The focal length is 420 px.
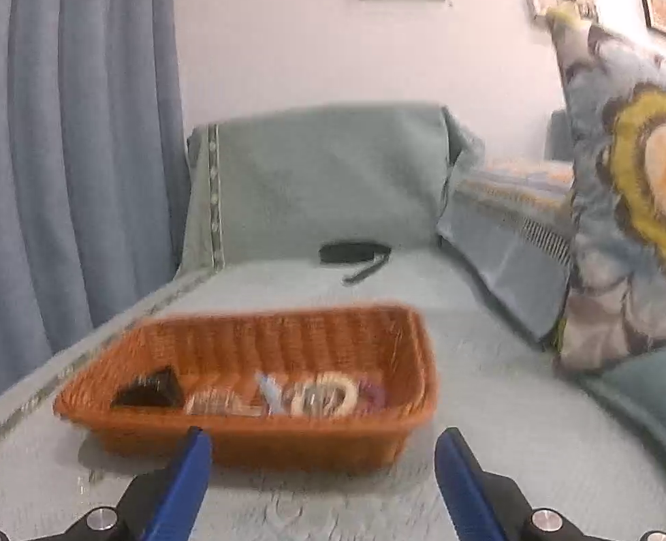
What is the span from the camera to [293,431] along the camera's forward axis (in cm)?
22.3

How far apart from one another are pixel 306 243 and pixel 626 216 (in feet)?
3.03

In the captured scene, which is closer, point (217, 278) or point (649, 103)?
point (649, 103)

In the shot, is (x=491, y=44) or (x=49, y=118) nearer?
(x=49, y=118)

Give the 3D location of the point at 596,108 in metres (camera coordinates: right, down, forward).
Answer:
(0.249, -0.165, 0.324)

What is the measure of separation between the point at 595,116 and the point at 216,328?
435 millimetres

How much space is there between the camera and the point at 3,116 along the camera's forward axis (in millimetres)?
550

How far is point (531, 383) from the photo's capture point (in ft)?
1.24

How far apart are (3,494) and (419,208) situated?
1106mm

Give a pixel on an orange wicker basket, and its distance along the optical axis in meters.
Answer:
[259, 450], 0.250 meters

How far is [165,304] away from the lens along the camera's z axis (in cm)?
79.8

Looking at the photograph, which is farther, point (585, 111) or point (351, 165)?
point (351, 165)

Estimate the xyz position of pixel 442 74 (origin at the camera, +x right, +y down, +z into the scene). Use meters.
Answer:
(0.356, -0.659, 1.254)

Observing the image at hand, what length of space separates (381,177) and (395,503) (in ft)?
3.35

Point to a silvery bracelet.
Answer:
(215, 401)

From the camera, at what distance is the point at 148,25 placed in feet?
3.53

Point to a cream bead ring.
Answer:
(328,396)

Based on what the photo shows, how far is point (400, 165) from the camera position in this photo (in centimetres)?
115.8

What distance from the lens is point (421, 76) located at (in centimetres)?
126.1

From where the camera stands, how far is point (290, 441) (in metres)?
0.24
